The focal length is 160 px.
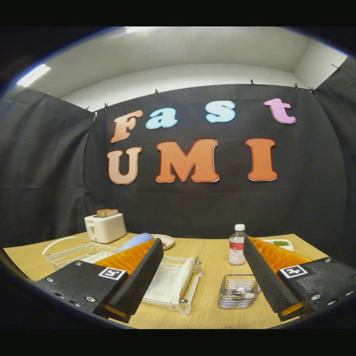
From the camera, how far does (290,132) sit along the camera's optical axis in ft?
2.21

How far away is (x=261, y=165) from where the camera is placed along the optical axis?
707 mm

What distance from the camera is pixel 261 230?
668 millimetres

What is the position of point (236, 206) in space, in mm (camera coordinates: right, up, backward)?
(278, -155, -720)

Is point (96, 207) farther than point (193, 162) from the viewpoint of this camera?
Yes

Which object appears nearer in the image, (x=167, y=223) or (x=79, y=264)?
(x=79, y=264)

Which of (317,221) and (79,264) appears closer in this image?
(79,264)

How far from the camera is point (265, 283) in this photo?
7.0cm

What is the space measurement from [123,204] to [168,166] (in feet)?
1.22

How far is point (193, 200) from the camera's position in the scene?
2.587 feet

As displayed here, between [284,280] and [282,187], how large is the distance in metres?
0.76

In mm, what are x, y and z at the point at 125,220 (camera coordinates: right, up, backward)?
(-316, -282, -900)

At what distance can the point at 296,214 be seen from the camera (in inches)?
24.52

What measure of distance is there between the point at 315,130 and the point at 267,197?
21.24 inches

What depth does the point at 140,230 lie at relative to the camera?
2.831 feet

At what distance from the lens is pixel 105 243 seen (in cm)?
63.8

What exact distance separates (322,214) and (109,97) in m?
1.85
